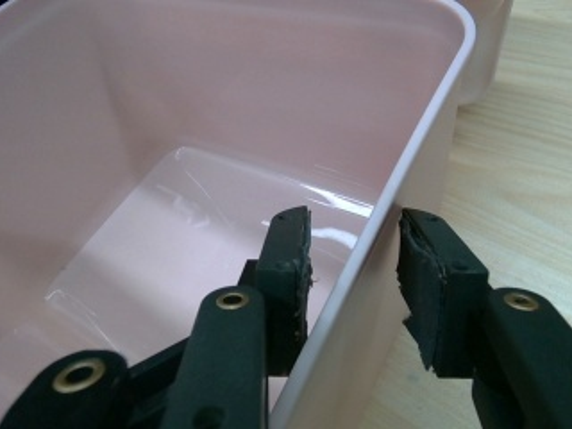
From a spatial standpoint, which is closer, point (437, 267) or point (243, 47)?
point (437, 267)

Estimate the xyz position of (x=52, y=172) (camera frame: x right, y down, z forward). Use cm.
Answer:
(-13.1, -2.4, 23.2)

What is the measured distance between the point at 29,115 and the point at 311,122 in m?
0.147

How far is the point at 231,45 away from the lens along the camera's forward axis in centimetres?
20.9

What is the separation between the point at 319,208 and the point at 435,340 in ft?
0.559

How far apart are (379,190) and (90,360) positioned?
0.615ft

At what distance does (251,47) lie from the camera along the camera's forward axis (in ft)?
0.664

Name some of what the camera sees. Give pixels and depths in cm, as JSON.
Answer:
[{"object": "wall", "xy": [388, 215], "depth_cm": 8.4}]

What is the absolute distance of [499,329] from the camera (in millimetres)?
60

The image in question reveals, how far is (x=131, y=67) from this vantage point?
23.9 cm

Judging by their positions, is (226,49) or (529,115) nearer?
(226,49)

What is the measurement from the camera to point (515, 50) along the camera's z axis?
0.909ft

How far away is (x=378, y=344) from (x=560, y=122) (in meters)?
0.202

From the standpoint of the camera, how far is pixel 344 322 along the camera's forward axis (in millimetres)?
76

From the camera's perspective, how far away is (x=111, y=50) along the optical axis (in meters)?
0.229

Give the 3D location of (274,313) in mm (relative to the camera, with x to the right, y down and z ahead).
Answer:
(-2, 19, 74)

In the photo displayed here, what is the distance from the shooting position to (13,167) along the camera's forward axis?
215 millimetres
